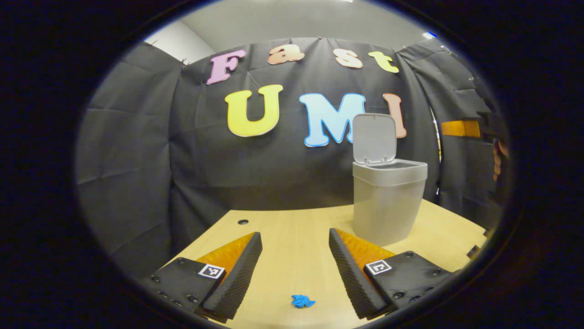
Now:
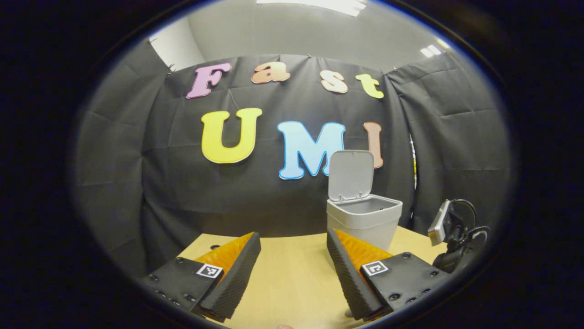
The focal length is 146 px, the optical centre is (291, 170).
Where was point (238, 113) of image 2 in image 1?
[260, 90]
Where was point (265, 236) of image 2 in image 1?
[292, 208]
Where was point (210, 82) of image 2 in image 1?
[227, 68]
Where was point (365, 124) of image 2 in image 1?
[384, 95]
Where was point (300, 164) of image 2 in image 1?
[324, 131]
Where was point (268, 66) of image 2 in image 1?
[282, 49]
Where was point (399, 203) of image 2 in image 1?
[425, 164]
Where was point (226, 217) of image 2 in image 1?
[255, 190]
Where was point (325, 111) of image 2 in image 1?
[343, 84]
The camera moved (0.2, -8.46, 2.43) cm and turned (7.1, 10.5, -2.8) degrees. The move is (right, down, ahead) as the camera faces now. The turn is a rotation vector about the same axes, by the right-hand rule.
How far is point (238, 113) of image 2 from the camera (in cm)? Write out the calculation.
Same point in image 1: (260, 90)
Lens distortion: too large to triangulate
Depth by eye ≈ 68.9 cm
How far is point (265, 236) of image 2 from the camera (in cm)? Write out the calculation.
Same point in image 1: (292, 208)
Lens distortion: too large to triangulate
Depth by eye ≈ 73.9 cm
